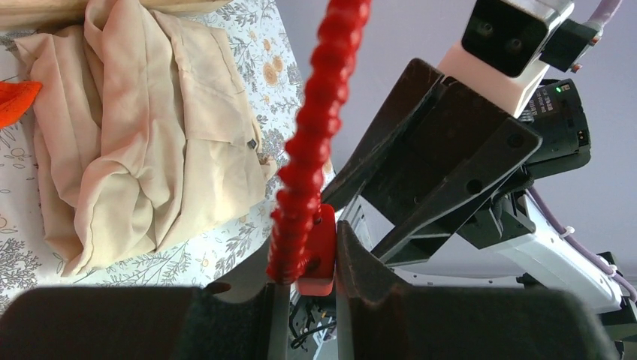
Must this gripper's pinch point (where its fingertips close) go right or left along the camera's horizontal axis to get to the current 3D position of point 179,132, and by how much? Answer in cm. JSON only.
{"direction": "left", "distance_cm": 12.6}

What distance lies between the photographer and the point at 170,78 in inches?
11.78

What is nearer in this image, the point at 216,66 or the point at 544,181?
the point at 216,66

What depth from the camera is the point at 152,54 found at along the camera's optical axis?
0.910ft

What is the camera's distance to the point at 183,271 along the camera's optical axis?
0.371 m

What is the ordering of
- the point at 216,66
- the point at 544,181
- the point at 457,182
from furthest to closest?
the point at 544,181 → the point at 216,66 → the point at 457,182

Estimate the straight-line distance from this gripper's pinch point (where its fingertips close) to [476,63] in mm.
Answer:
143

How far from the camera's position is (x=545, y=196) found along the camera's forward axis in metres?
0.656

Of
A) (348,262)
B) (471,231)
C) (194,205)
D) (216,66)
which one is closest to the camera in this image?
(348,262)

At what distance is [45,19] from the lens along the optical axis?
25.6 cm

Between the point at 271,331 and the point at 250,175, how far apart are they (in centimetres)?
40.1

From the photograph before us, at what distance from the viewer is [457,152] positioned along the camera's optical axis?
0.194 meters

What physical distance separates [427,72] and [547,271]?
0.298m

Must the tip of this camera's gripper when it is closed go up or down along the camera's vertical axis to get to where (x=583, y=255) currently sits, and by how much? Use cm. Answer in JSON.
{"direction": "down", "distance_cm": 6.4}

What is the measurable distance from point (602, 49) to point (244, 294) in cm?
70.3

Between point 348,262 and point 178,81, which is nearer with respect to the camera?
point 348,262

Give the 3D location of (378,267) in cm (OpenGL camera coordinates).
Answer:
(1.6, -2.3, -8.9)

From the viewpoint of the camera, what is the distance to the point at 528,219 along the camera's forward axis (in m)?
0.315

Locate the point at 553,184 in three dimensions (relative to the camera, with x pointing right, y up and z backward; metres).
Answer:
(0.468, -0.001, -0.639)

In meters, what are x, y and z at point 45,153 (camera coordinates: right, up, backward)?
(-0.220, 0.024, -0.255)

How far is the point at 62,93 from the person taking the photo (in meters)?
0.251

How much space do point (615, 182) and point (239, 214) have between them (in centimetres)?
68.6

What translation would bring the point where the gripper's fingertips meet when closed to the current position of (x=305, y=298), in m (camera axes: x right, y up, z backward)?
(-0.024, -0.185, -0.419)

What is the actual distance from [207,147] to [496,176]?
265 millimetres

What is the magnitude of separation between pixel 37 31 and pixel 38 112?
7.4 centimetres

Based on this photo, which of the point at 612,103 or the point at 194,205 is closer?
the point at 194,205

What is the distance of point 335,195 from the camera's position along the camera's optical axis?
0.179 metres
